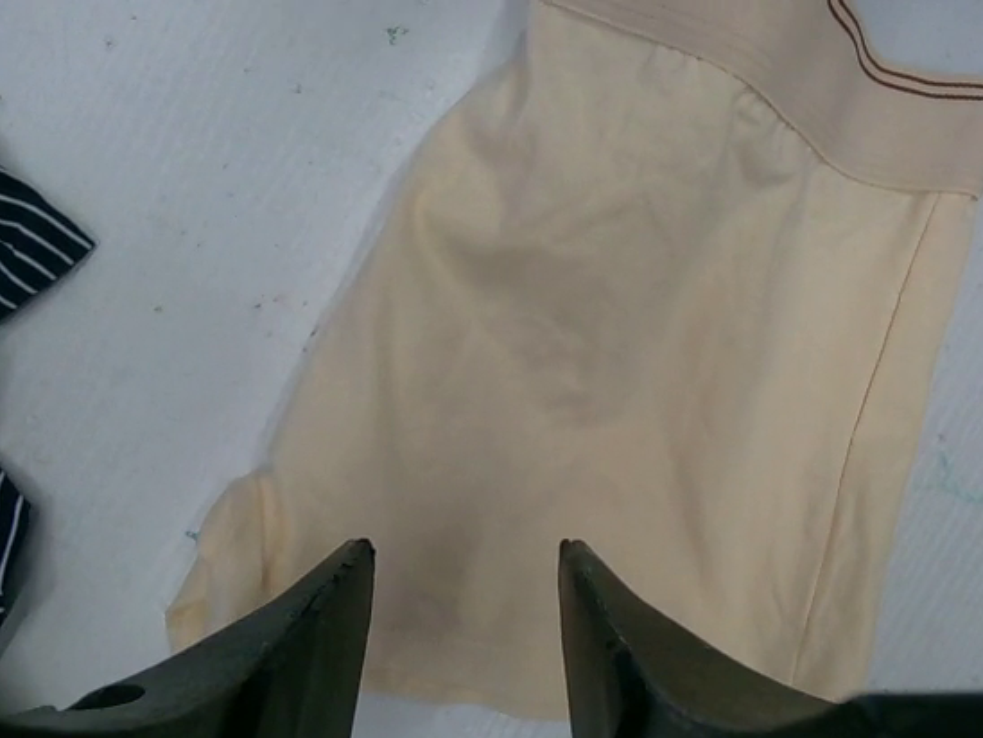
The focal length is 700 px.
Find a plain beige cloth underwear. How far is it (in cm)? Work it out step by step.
Location: (639, 360)
Opposite edges: (349, 284), (918, 427)
Apparent span = sqrt((918 - 349)^2 + (427 - 284)^2) = 587 px
Physical span: about 18.6 cm
Distance = focal length * physical span / apparent span = 700 * 18.6 / 587 = 22.2 cm
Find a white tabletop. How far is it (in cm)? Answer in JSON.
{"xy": [192, 146], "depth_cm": 20.0}
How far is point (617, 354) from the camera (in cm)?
21.0
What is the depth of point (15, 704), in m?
0.20
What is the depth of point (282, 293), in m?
0.20
